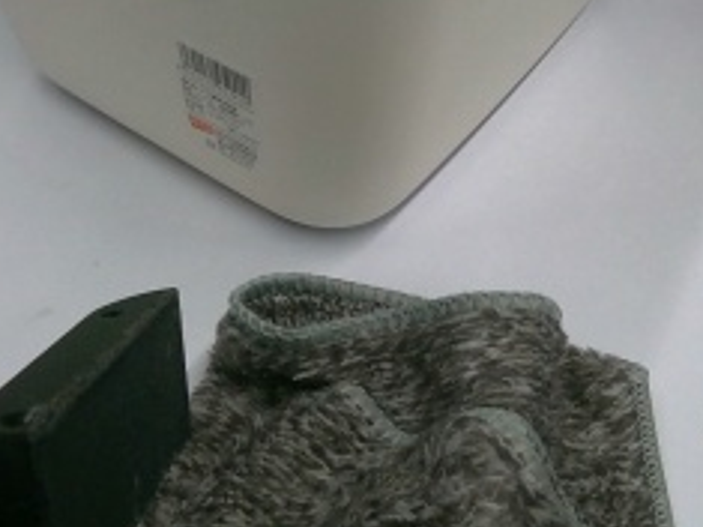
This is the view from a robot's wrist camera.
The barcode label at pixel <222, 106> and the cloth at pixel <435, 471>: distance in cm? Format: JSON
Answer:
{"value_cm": 11.8}
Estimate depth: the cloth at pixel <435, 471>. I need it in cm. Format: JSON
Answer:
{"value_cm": 12.5}
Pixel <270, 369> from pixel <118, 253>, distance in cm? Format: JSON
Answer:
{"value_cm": 8.0}
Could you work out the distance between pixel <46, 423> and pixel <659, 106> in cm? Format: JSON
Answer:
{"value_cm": 28.8}
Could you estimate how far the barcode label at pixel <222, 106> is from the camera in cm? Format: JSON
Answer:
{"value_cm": 18.8}
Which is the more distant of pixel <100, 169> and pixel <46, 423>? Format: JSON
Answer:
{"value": "pixel <100, 169>"}
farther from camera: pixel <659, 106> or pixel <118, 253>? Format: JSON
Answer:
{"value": "pixel <659, 106>"}
